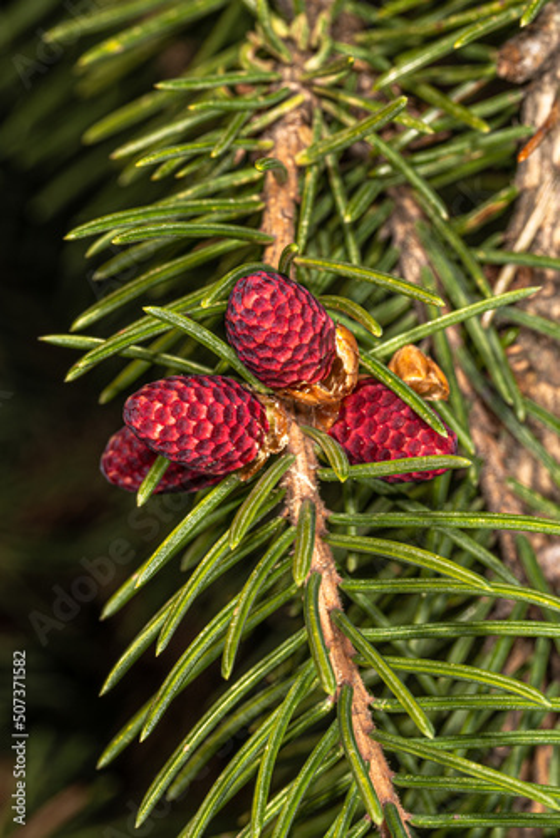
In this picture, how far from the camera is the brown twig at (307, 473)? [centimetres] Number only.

11.4

